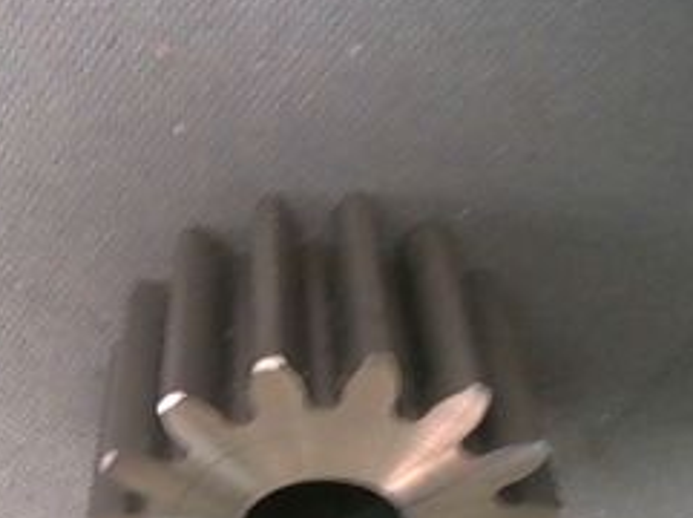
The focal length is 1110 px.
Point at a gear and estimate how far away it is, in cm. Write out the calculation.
Pixel: (395, 464)
Edges: (104, 433), (536, 433)
Size in the image = 536 − 104 = 432 px
Actual size ≈ 3.6 cm
Depth = focal length × actual size / size in the image = 1110 × 3.6 / 432 = 9.2 cm
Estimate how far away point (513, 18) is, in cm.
9.4
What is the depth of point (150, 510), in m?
0.096
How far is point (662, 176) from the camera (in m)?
0.104
